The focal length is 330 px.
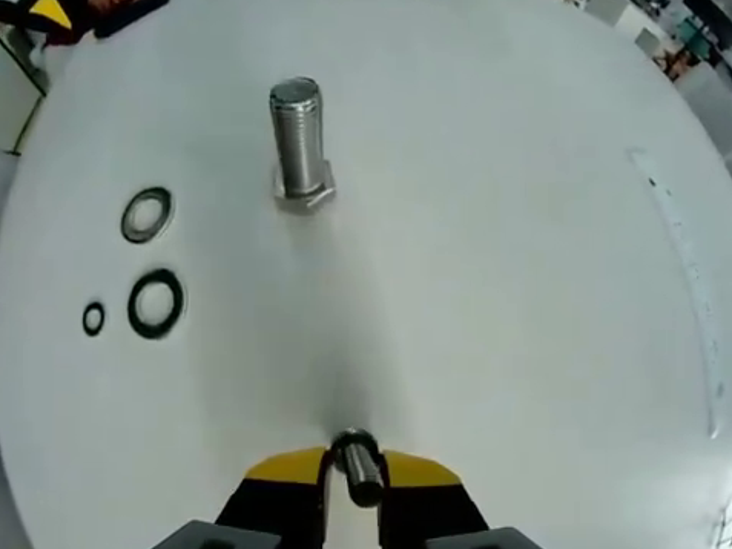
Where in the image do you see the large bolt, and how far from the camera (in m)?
[300,144], 0.119 m

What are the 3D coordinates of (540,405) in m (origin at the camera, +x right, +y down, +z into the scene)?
(0.090, 0.063, 0.138)

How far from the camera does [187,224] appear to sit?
5.89 inches

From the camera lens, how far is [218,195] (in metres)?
0.157

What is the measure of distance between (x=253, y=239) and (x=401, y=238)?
7.1 centimetres

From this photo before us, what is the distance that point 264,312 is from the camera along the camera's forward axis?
0.457 feet

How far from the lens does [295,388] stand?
13.0 centimetres

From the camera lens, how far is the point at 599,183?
19.5cm

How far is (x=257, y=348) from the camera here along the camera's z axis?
133 mm

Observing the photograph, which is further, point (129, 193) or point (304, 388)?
point (129, 193)

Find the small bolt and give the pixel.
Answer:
(358, 466)

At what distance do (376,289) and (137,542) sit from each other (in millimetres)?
184

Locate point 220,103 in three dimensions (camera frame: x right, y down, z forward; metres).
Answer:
(-0.093, -0.118, 0.181)

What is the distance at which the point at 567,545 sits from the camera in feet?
0.364

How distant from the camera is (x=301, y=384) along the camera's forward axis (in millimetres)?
131

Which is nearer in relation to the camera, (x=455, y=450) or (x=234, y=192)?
(x=455, y=450)

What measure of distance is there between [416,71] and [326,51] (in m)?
0.070

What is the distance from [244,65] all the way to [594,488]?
0.366 m
